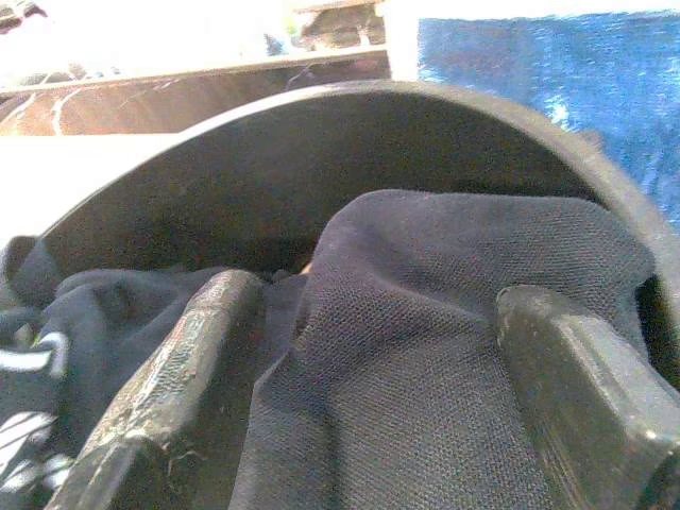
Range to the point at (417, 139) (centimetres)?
23.0 centimetres

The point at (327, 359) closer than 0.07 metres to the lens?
nope

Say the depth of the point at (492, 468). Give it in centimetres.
8.3 centimetres

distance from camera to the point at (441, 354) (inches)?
4.0 inches

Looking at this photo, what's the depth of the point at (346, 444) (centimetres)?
9.6 centimetres

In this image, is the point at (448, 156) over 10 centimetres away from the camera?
yep

